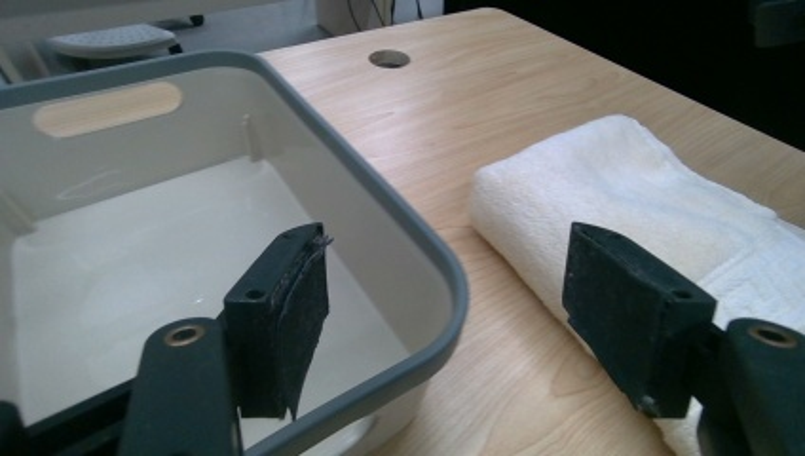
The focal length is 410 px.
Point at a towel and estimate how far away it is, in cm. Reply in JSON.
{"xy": [599, 175], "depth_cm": 26.9}
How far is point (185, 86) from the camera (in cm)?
28.4
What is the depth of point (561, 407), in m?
0.216
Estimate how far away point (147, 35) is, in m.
1.587
